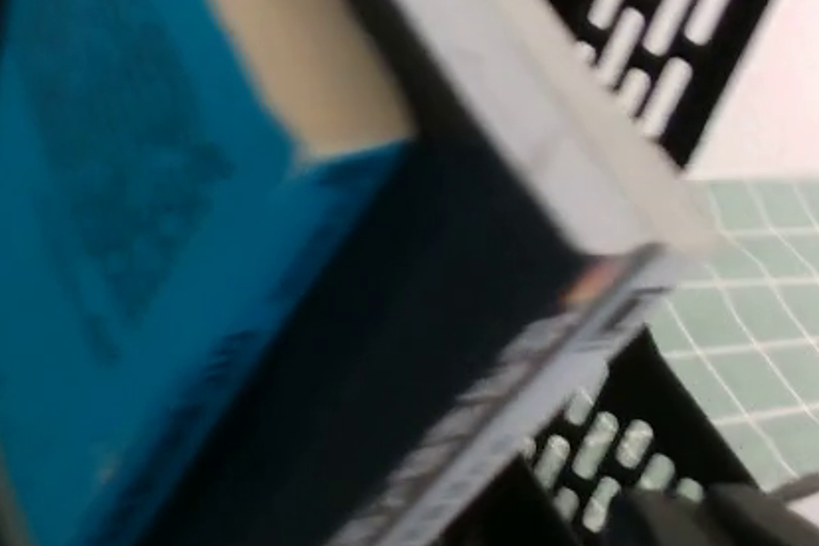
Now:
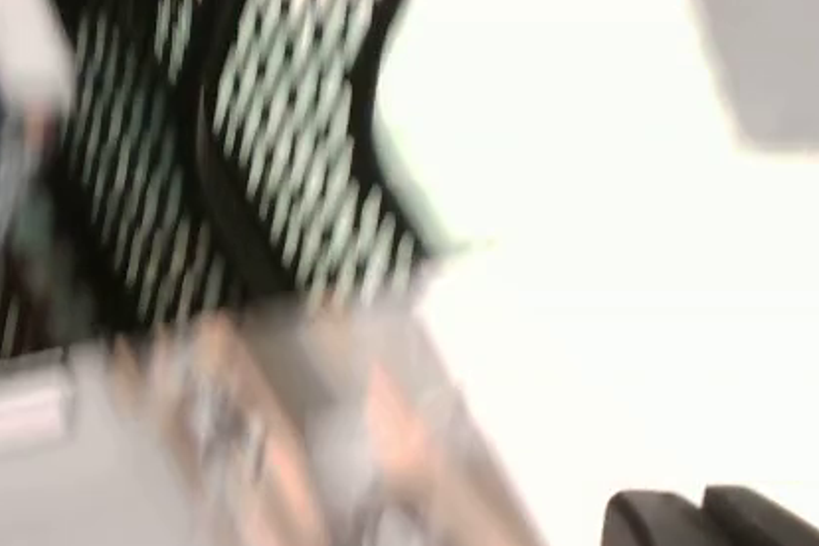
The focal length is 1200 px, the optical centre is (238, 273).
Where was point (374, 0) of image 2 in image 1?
hidden
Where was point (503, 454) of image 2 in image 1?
out of view
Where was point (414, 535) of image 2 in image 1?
out of view
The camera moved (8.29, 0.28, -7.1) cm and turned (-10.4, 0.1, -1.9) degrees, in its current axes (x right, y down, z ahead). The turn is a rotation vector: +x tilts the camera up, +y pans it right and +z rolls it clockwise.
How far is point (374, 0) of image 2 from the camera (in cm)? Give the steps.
Same point in image 1: hidden, so can't triangulate
Depth by eye ≈ 44.3 cm
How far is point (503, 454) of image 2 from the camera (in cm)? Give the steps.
Same point in image 1: out of view, so can't triangulate
Depth by eye ≈ 40.7 cm
